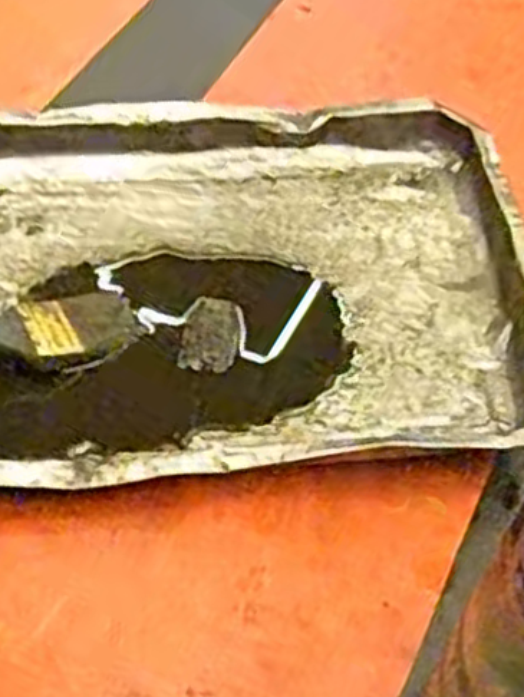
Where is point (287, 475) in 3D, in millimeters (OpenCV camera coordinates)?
(15, 72, 549)

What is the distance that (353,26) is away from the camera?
894 mm

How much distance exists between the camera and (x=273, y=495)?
541 millimetres

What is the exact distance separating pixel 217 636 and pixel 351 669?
69 millimetres

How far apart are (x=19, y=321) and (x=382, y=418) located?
22.1 centimetres

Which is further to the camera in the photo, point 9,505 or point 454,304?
point 454,304

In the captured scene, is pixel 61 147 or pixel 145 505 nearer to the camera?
pixel 145 505

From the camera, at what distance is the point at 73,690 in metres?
0.462

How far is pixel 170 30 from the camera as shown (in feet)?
3.565

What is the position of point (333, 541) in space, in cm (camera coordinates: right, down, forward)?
(3.9, 10.3, 51.9)

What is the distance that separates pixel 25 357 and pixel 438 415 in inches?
9.54

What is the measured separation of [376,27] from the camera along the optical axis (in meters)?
0.889

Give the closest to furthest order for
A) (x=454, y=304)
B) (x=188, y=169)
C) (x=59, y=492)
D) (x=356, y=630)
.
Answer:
(x=356, y=630) < (x=59, y=492) < (x=454, y=304) < (x=188, y=169)

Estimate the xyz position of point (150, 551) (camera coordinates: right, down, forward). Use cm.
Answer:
(-6.0, 10.9, 51.6)

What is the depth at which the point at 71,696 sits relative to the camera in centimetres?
46.0

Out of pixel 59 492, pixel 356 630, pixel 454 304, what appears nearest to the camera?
pixel 356 630

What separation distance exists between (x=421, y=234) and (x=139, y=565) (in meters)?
0.294

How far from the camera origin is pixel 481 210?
0.660 meters

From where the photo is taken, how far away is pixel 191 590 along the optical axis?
1.641 feet

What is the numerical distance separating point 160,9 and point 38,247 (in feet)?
1.740

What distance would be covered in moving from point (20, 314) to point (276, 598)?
22.9 centimetres

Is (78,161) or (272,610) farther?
(78,161)

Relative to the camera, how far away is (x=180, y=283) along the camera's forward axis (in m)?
0.647
